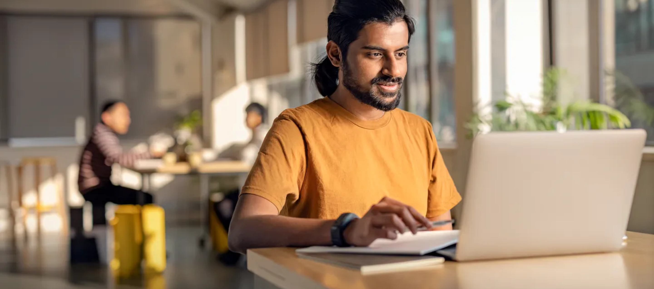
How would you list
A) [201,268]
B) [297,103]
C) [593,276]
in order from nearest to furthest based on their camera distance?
[593,276] < [201,268] < [297,103]

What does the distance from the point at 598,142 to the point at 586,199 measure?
11cm

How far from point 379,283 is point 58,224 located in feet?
29.4

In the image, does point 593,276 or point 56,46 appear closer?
point 593,276

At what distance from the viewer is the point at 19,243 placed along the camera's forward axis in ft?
25.7

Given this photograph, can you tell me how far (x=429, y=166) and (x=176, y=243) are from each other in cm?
604

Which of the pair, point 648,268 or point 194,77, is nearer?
point 648,268

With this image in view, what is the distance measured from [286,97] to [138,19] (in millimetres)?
2452

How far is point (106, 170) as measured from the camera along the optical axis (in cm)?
626

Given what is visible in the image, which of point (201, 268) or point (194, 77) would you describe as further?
point (194, 77)

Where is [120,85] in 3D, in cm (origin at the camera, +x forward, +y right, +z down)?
(980, -287, -82)

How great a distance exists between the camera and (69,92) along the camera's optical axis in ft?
31.4

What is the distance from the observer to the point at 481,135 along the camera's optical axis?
114cm

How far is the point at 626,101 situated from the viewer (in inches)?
158

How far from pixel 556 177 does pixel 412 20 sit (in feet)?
2.84

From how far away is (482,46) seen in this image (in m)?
4.89

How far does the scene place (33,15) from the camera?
371 inches

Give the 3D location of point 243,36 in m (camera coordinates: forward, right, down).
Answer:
(9.85, -1.17, -1.51)

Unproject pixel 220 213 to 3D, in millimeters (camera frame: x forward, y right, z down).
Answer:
(6355, -963, 625)

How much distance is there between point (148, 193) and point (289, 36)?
9.59ft

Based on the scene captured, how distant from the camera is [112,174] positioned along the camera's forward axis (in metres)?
8.94

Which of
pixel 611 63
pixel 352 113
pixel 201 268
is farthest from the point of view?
pixel 201 268

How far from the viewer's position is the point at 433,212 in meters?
1.94
